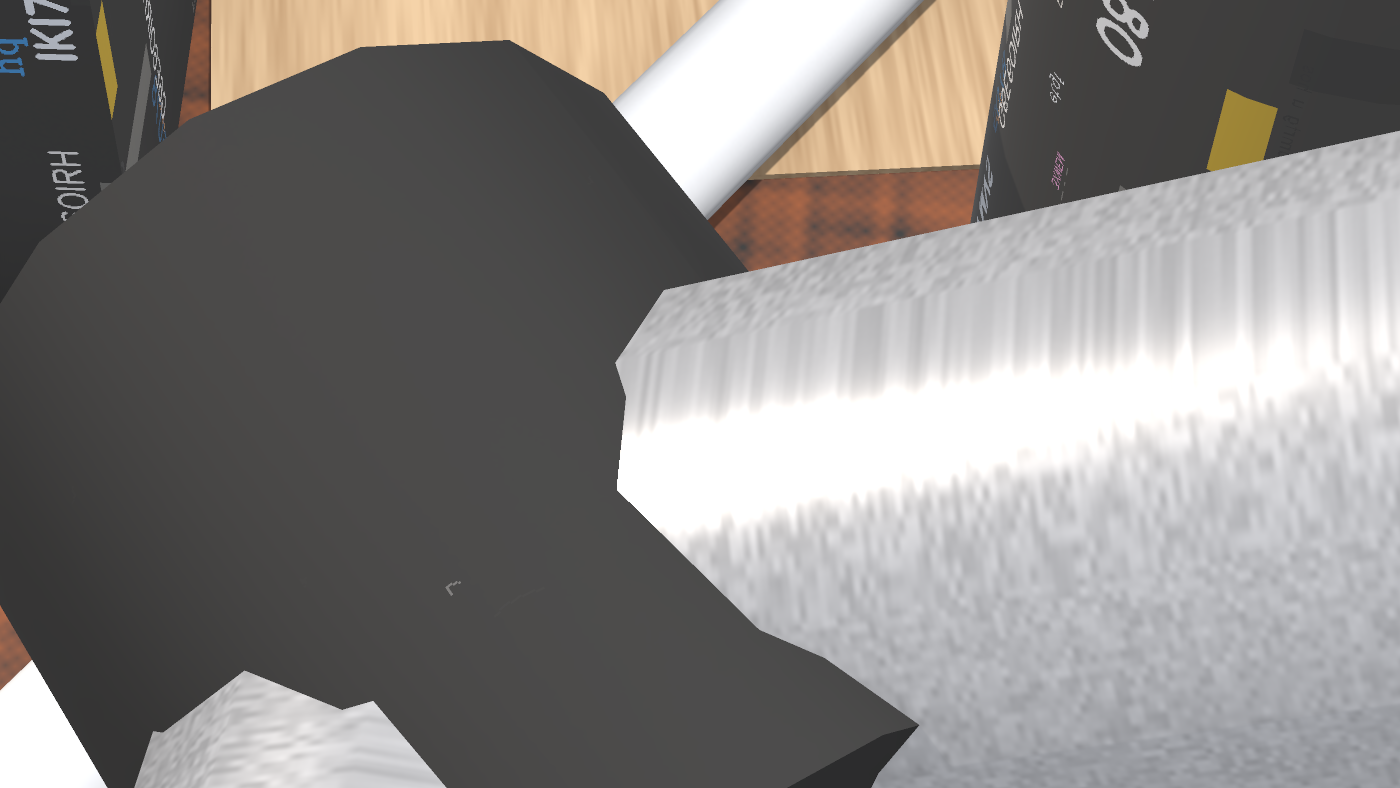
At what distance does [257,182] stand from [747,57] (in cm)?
21.0

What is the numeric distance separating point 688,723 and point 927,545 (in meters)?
0.026

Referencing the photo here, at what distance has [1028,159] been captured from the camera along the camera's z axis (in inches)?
16.37

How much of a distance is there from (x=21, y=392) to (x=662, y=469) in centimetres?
7.1

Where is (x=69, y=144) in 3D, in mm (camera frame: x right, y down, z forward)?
(-96, -38, 462)

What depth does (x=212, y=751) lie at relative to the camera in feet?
0.921

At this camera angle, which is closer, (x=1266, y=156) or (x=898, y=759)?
(x=898, y=759)

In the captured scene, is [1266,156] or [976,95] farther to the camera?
[976,95]

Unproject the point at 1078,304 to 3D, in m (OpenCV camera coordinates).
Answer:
(0.034, -0.008, 0.271)

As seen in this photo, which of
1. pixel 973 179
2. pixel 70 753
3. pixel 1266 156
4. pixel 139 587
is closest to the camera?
pixel 139 587

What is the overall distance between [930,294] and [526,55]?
0.224 ft

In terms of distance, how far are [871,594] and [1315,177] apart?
0.180 feet

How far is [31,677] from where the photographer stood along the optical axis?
43.0 cm

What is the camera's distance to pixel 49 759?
422mm

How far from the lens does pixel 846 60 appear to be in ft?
1.696

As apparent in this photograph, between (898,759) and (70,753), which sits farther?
(70,753)

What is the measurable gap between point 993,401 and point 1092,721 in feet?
0.097

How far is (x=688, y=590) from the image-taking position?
276 millimetres

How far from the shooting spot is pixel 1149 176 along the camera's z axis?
15.42 inches

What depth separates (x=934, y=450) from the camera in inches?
10.61

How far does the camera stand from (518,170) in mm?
309

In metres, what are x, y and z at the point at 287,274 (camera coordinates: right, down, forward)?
(-0.040, -0.012, 0.296)

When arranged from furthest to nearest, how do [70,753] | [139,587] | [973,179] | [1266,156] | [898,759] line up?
1. [973,179]
2. [70,753]
3. [1266,156]
4. [139,587]
5. [898,759]
